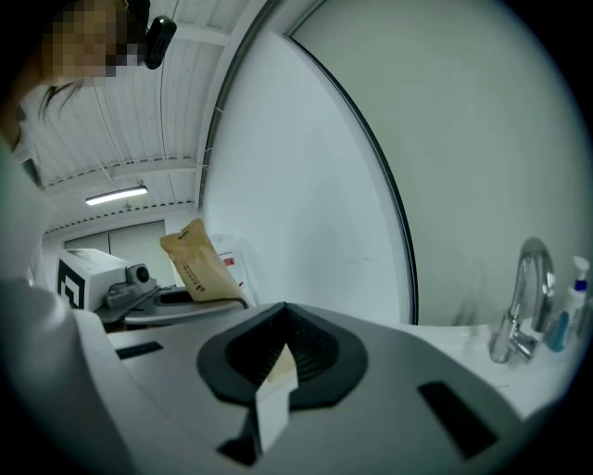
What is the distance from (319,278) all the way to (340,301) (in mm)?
109

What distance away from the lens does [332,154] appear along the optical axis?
357 mm

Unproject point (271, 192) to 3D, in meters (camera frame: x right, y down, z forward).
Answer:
(-0.092, -0.199, 0.631)

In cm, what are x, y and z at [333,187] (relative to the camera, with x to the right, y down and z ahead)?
(11.8, -13.5, 37.9)

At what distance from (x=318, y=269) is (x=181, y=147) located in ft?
7.961

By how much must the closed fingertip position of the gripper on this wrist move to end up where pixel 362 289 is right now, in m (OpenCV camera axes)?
(0.207, 0.100, 0.247)

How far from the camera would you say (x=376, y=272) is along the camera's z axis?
317mm

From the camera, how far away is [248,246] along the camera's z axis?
0.970 metres

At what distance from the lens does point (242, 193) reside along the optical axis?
926mm

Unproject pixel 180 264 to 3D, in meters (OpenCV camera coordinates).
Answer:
(-0.097, 0.026, 0.102)

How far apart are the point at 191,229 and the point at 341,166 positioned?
371 millimetres

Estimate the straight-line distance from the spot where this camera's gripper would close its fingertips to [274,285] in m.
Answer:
0.699

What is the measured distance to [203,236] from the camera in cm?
11.8

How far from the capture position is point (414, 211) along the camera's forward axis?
328 millimetres

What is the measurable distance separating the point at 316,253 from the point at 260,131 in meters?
0.671

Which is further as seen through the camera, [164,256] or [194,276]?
[164,256]

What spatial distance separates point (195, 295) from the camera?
0.101 m

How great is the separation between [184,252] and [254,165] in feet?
2.472

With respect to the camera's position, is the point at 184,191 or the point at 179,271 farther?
the point at 184,191

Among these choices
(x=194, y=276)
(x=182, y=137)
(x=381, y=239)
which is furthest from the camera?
(x=182, y=137)

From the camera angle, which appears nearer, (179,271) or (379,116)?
(179,271)

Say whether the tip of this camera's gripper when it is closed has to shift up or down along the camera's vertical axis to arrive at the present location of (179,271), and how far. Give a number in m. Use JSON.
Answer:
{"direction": "up", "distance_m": 0.021}

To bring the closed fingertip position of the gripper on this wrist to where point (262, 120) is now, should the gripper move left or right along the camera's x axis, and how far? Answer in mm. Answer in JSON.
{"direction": "left", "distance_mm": 142}

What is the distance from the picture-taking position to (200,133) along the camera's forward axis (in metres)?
1.286

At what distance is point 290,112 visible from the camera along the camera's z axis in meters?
0.442

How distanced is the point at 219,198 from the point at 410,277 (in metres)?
1.803

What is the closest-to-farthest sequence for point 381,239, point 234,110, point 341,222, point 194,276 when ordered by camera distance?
point 194,276
point 381,239
point 341,222
point 234,110
